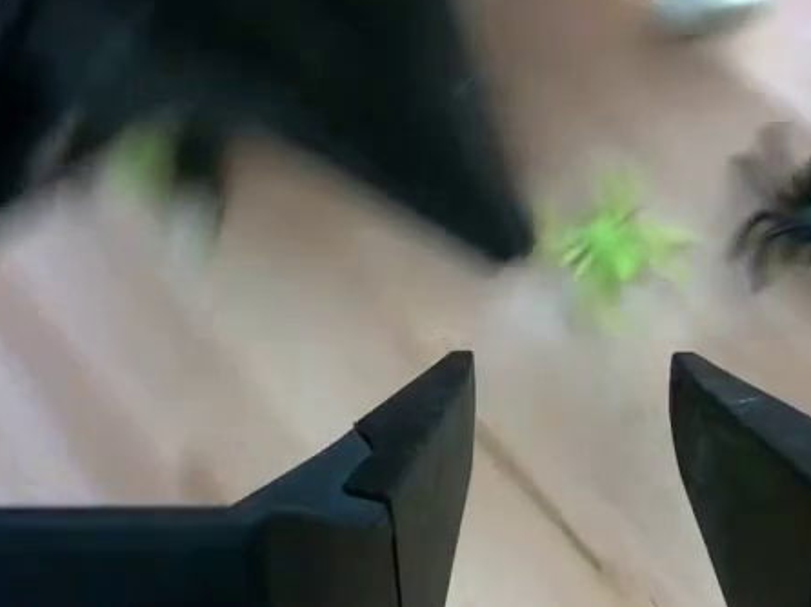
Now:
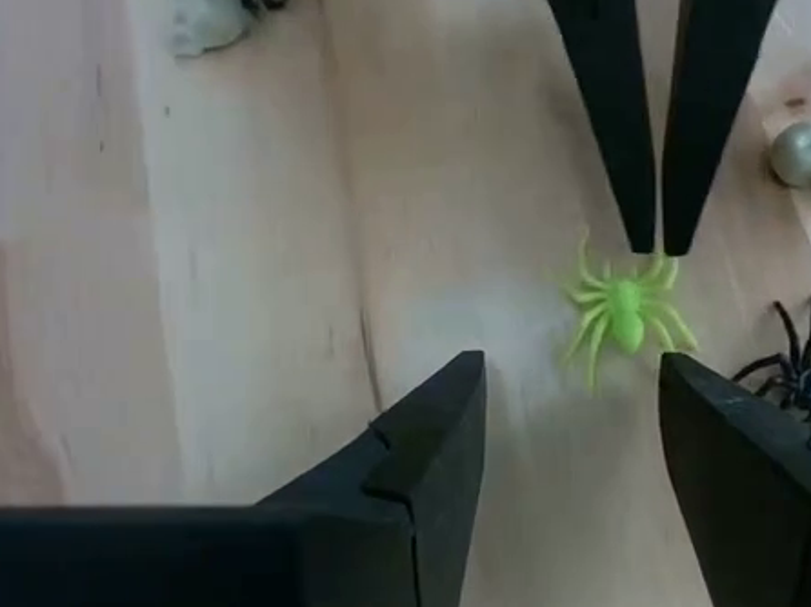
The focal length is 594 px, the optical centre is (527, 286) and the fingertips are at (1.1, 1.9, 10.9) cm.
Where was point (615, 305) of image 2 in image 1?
[597, 247]
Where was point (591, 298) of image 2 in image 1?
[578, 253]
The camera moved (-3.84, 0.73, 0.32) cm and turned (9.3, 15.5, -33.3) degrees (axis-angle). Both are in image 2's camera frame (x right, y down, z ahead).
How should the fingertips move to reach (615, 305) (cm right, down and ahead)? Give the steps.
In image 1: (597, 247)
Lens distortion: small
With the camera's turn undone = (597, 247) rotated by (-9.3, -15.5, 33.3) degrees = (426, 338)
Parallax in x = 426 - 615 = -189 px
Pixels from centre = 426 - 527 = -101 px
Depth = (focal length * move right - pixels from centre * move ahead) / parallax = (594 * (-3.84) - (-101) * 0.32) / (-189) = (-2280.96 - (-32.32)) / (-189) = -2248.64 / (-189) = 11.9 cm
Right of the camera = (x - centre x) * depth / focal length = (615 - 527) * 11.9 / 594 = 1.8 cm
Down from the camera = (y - centre y) * depth / focal length = (305 - 286) * 11.9 / 594 = 0.4 cm
Offset = (right, down, depth) - fingertips = (1.8, 0.4, 11.9) - (1.1, 1.9, 10.9) = (0.7, -1.5, 1.0) cm
Between the fingers? maybe
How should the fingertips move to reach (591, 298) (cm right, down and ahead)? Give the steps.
In image 1: (578, 253)
Lens distortion: small
With the camera's turn undone = (578, 253) rotated by (-9.3, -15.5, 33.3) degrees = (407, 333)
Parallax in x = 407 - 591 = -184 px
Pixels from centre = 407 - 527 = -120 px
Depth = (focal length * move right - pixels from centre * move ahead) / parallax = (594 * (-3.84) - (-120) * 0.32) / (-184) = (-2280.96 - (-38.4)) / (-184) = -2242.56 / (-184) = 12.2 cm
Right of the camera = (x - centre x) * depth / focal length = (591 - 527) * 12.2 / 594 = 1.3 cm
Down from the camera = (y - centre y) * depth / focal length = (298 - 286) * 12.2 / 594 = 0.2 cm
Offset = (right, down, depth) - fingertips = (1.3, 0.2, 12.2) - (1.1, 1.9, 10.9) = (0.2, -1.7, 1.3) cm
Between the fingers? no
